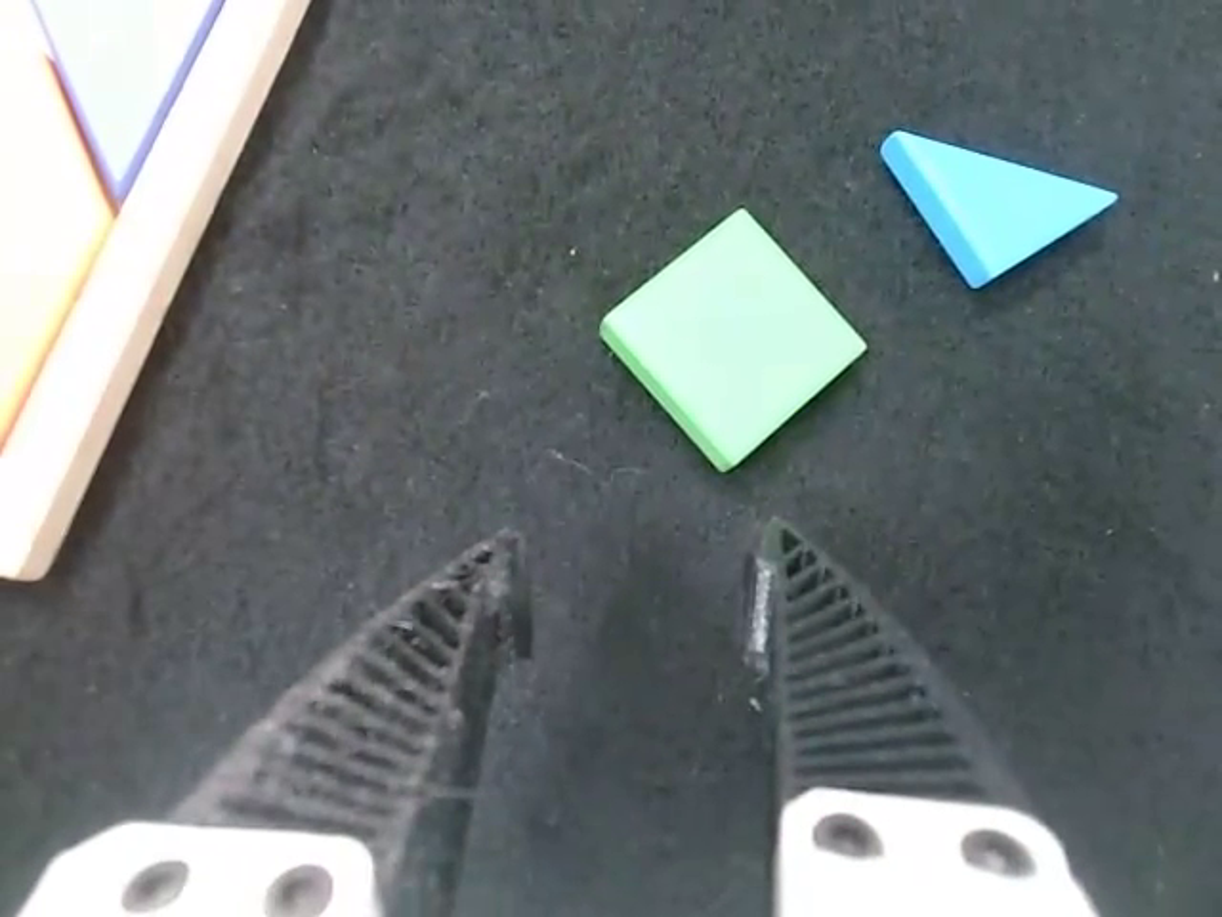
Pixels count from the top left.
**If I tell someone standing where the camera is to look right of the light blue triangle to find the green square, is that correct advice?**
no

**If the image were flipped left-to-right, on which side of the light blue triangle would the green square be, right or left?**
right

**Reading the picture as a north-up map, is the light blue triangle further south than the green square?**
no

